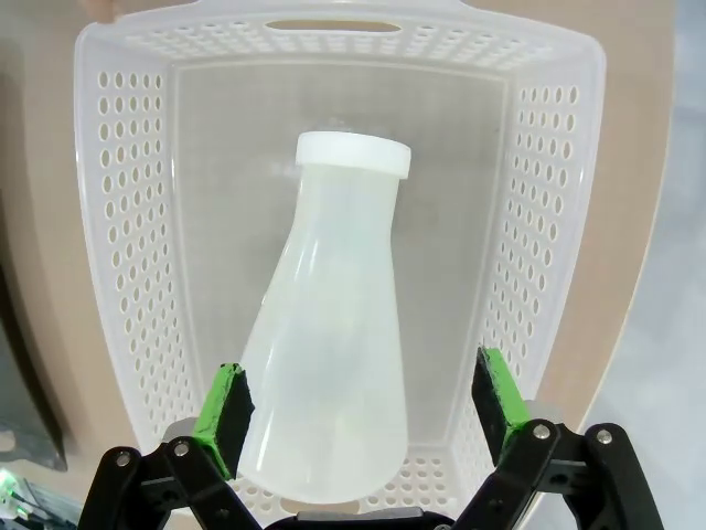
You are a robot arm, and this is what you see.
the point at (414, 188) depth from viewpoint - 0.213 metres
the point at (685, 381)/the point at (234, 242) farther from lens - The point at (685, 381)
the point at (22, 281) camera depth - 0.238 metres
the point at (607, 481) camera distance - 0.069 metres
